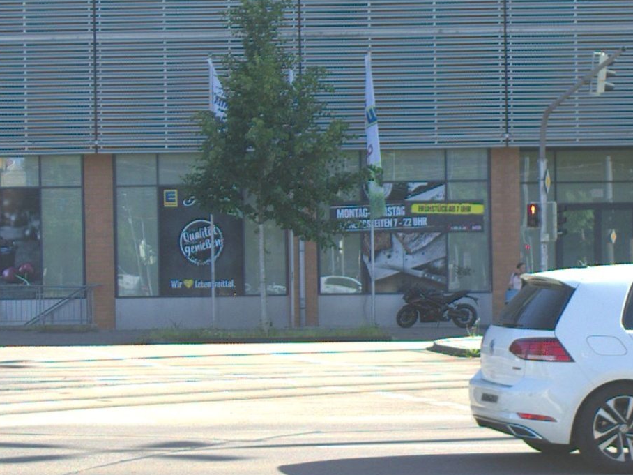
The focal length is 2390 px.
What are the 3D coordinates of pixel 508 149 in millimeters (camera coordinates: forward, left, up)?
(63219, -5047, 2290)

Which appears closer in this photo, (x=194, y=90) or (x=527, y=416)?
(x=527, y=416)

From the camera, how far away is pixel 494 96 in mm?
62543

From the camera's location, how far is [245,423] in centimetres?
2100

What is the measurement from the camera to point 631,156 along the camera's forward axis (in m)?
65.4

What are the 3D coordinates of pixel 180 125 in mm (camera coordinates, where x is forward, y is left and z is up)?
(62557, 3575, 2927)

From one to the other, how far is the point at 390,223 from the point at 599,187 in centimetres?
622

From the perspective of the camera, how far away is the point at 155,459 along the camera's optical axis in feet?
56.5

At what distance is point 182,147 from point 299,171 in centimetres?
810

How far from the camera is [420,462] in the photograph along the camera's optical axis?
17.1 meters

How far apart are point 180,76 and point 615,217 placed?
12.5 meters

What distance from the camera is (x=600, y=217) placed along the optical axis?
65.4m

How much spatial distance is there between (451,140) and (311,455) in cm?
4538

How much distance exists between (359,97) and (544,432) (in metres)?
46.7

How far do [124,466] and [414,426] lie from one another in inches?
172

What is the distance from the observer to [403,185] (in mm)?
60797

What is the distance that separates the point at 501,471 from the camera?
54.2ft

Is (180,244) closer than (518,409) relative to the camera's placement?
No

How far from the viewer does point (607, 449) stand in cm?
1636

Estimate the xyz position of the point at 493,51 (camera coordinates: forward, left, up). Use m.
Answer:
(62.60, -4.61, 4.81)

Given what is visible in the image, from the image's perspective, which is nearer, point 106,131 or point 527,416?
point 527,416
